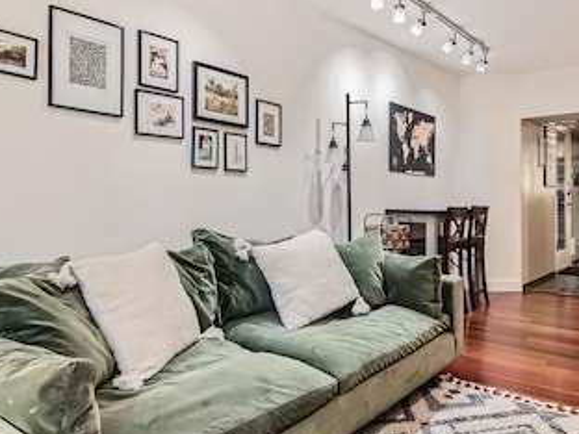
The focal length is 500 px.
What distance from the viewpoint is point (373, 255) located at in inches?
119

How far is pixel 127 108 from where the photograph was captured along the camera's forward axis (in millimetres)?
2524

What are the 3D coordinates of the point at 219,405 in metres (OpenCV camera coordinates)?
(-0.21, 0.59, 1.64)

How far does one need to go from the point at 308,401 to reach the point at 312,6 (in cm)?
277

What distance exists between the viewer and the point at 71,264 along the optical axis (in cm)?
197

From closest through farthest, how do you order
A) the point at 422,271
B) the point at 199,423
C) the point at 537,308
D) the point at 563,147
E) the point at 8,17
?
the point at 199,423 → the point at 8,17 → the point at 422,271 → the point at 537,308 → the point at 563,147

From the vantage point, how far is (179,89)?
2.73 m

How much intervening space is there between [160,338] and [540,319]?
3.48 m

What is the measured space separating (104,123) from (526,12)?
3.07m

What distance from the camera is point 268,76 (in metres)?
3.25

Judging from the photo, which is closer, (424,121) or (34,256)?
(34,256)

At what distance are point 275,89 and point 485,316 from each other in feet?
8.98

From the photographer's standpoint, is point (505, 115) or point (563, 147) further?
point (563, 147)

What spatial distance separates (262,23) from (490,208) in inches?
137

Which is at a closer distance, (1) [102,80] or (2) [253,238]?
(1) [102,80]

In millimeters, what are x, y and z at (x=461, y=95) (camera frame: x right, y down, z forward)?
(1958, -1384, 5538)

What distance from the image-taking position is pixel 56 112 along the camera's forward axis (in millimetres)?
2269

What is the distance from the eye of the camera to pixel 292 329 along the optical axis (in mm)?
2432

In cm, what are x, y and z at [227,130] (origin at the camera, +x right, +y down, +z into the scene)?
(-35, -51, 299)

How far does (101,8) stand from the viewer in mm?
2406

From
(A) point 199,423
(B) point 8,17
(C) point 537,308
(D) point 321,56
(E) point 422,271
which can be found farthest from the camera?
(C) point 537,308

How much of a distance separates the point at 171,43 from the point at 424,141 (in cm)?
292

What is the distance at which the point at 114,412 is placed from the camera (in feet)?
5.12
